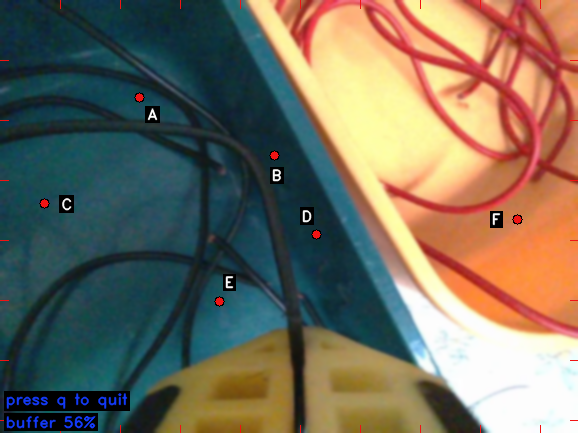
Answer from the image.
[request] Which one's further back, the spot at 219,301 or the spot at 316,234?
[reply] The spot at 219,301
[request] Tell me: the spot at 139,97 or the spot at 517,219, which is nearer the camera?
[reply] The spot at 139,97
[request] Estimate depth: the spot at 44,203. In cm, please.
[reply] 13.5 cm
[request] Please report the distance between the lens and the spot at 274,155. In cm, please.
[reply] 11.5 cm
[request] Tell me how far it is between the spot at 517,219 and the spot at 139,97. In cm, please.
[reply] 18.1 cm
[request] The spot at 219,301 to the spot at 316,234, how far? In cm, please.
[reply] 5.6 cm
